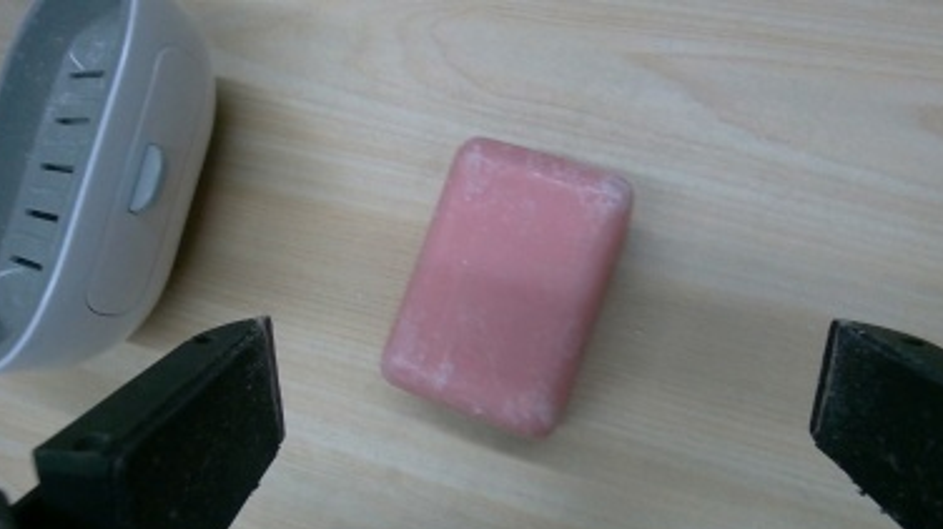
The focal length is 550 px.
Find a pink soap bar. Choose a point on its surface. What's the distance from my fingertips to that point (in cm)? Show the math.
Where the fingertips would meet: at (538, 332), depth ≈ 11.2 cm
Pink soap bar: at (507, 284), depth ≈ 14.6 cm
Ahead = object depth − fingertip depth = 14.6 − 11.2 = 3.4 cm
Right of the fingertips ≈ -0.6 cm
Down from the fingertips ≈ -1.1 cm
Total distance = √(ahead² + right² + down²) = √(3.4² + (-0.6)² + (-1.1)²) = 3.6 cm
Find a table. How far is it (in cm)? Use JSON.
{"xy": [768, 114], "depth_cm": 16.8}
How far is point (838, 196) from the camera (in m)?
0.16
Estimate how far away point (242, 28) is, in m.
0.21
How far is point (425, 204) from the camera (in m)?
0.18
